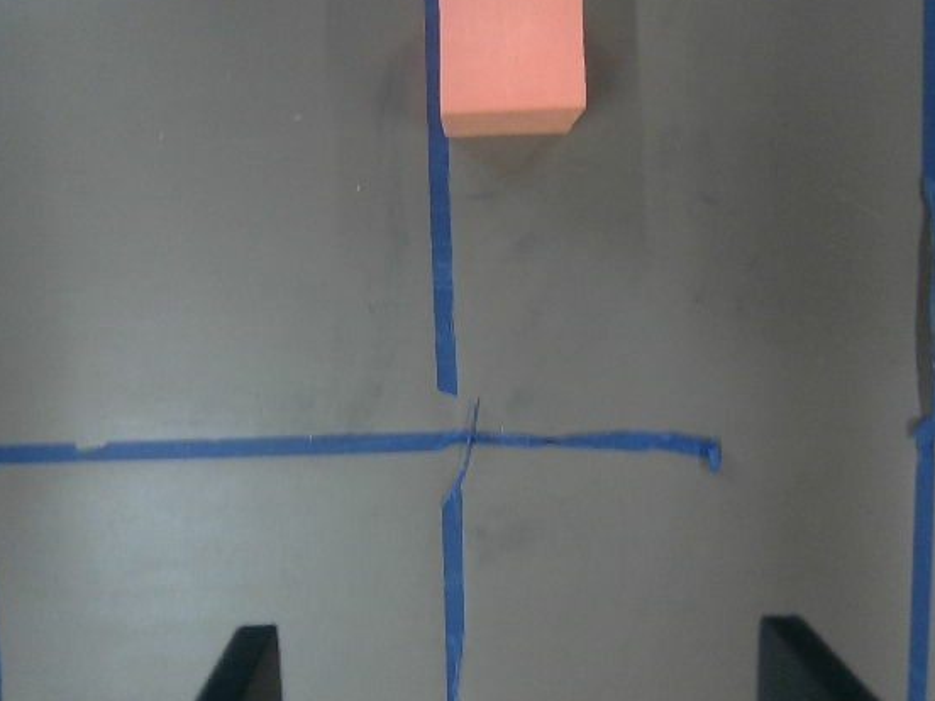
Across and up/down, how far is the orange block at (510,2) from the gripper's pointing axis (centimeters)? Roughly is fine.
Right: 1 centimeter and up: 18 centimeters
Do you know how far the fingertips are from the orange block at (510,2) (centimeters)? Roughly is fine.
Roughly 26 centimeters
